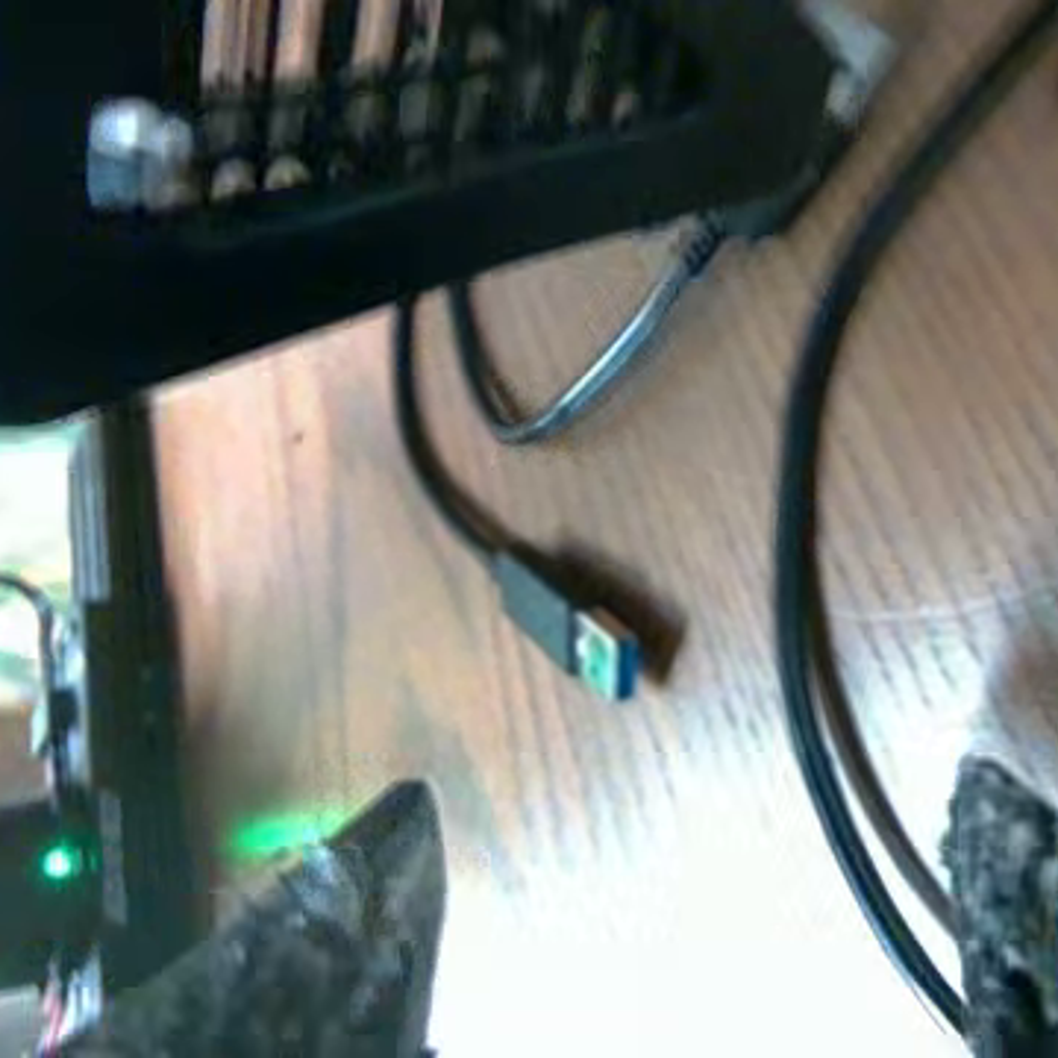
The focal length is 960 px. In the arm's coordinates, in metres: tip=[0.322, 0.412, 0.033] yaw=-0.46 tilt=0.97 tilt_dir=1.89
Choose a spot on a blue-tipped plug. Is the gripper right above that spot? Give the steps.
Blue-tipped plug: pixel (592, 639)
Where the gripper would land: (891, 841)
Offset right in the image ≈ -0.051 m
Offset up in the image ≈ 0.028 m
Image right, in the arm's axes = (cos(yaw), sin(yaw)) = (cos(-0.46), sin(-0.46)) = (0.896, -0.444)
Image up, in the arm's axes = (-sin(yaw), cos(yaw)) = (0.444, 0.896)
Move = offset right · image right + offset up · image up = -0.051 · (0.896, -0.444) + 0.028 · (0.444, 0.896) = (-0.033, 0.048) m
Target = tip + move = (0.322, 0.412) + (-0.033, 0.048) = (0.289, 0.460) m
Distance to move = √((-0.033)² + 0.048²) = 0.058 m
Lined up (within 0.02 m)? 0.058 ≥ 0.02, so no
